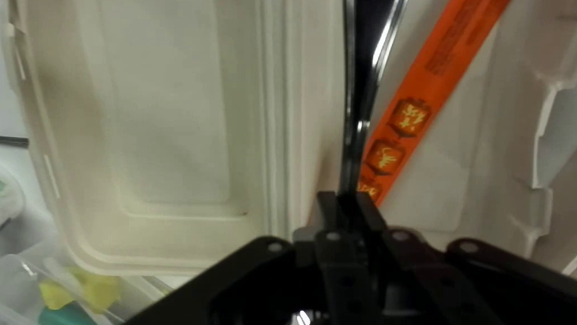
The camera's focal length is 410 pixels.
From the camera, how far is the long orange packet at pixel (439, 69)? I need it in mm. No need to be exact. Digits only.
232
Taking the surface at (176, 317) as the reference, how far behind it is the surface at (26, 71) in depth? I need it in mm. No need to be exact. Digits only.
159
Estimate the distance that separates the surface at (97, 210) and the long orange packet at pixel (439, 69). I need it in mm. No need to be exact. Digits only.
257
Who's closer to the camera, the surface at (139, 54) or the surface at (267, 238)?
surface at (267, 238)
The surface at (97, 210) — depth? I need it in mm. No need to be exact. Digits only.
309
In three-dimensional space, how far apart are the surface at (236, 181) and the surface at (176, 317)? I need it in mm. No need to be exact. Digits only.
225
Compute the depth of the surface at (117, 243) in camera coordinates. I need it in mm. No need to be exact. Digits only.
314
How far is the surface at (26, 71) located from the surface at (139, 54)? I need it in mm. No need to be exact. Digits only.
70
